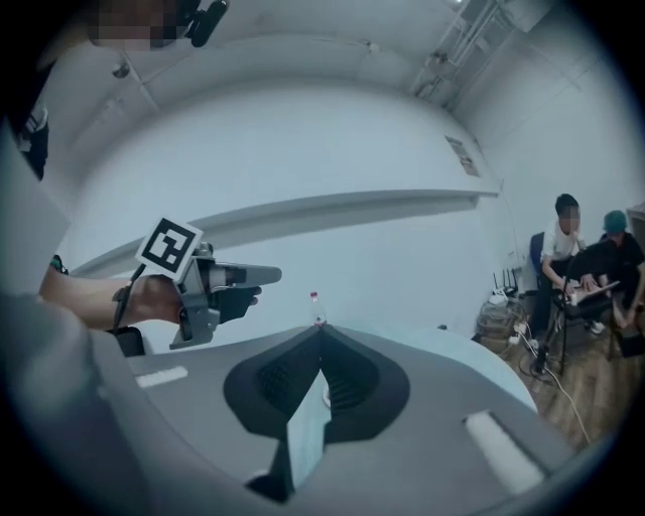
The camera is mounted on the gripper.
Operator: Where along the depth axis is pixel [343, 214], counting from the camera? Use meters. No need to be exact.
Robot: The distance from the camera to pixel [343, 214] is 1.03m.
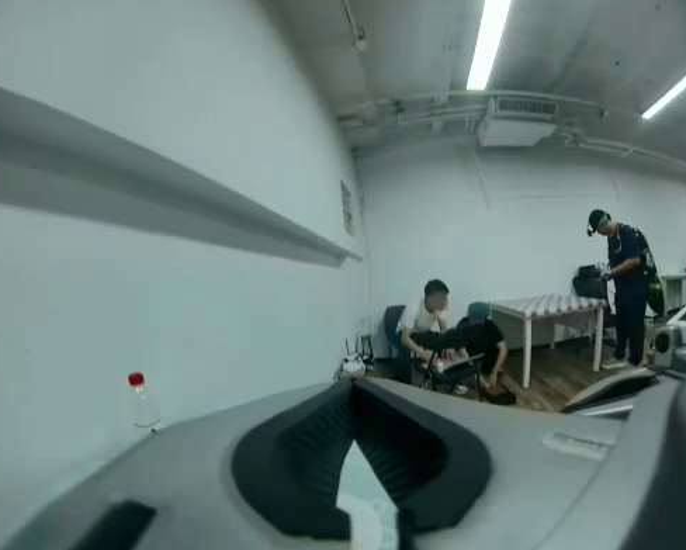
Operator: Where along the depth axis is pixel [518, 207], counting from the camera? Use meters. No need to be exact.
Robot: The distance from the camera to pixel [518, 207] is 2.48m.
